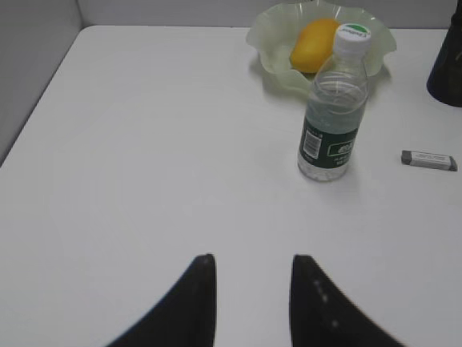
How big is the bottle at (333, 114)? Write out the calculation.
Real size ≈ 17.2 cm
Edge pixels: (317, 180), (356, 24)
Size in the image = √((356 − 317)² + (180 − 24)²) = 161 px
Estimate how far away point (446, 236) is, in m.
0.407
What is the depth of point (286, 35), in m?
0.631
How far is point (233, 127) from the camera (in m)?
0.518
